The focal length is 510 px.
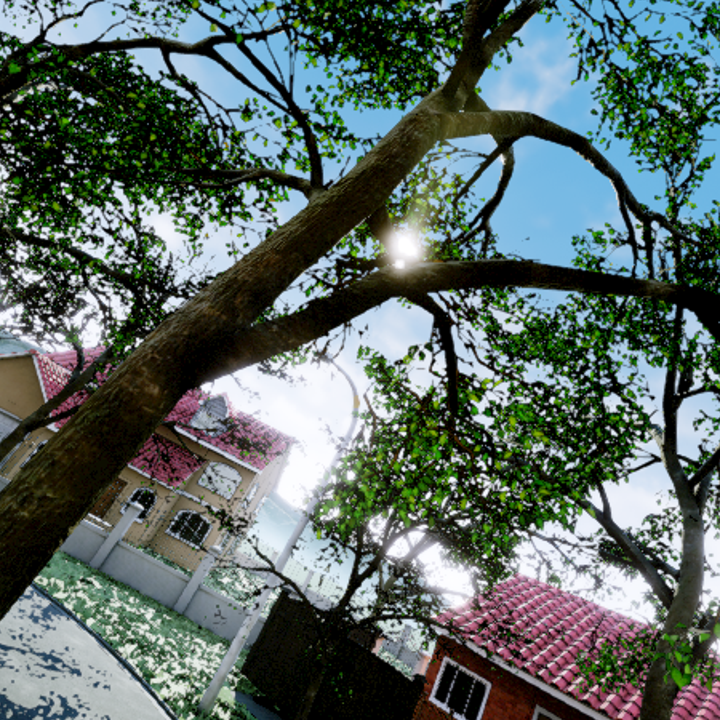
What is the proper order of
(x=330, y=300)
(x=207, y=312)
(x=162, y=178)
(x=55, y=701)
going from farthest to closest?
(x=162, y=178)
(x=55, y=701)
(x=330, y=300)
(x=207, y=312)

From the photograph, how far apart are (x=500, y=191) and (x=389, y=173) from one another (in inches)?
256

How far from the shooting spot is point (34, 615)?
14.5m

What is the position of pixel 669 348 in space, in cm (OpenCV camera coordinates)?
(628, -27, 972)

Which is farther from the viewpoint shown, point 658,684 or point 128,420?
point 658,684

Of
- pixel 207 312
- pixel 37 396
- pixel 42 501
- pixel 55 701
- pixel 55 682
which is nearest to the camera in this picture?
pixel 42 501

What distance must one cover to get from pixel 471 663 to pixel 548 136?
1835 centimetres

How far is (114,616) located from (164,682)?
374cm

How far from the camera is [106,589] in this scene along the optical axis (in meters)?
19.5

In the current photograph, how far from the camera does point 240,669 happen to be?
1748cm

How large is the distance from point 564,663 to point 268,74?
1913 cm

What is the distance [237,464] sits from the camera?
3353 cm

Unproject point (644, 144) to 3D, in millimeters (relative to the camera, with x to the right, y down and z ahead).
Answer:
(6739, -5130, 11001)

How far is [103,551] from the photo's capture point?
72.5ft

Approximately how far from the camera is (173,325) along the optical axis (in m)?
3.74

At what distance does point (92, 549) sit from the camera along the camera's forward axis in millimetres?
22201

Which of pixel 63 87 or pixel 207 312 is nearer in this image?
pixel 207 312

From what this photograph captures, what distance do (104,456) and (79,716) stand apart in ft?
32.6

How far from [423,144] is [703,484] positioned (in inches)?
411

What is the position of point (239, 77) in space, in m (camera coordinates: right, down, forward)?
(-2.28, -5.46, 9.66)

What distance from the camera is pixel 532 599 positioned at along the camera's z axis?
2139 cm

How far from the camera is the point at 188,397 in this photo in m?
37.7

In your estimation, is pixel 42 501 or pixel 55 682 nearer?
pixel 42 501
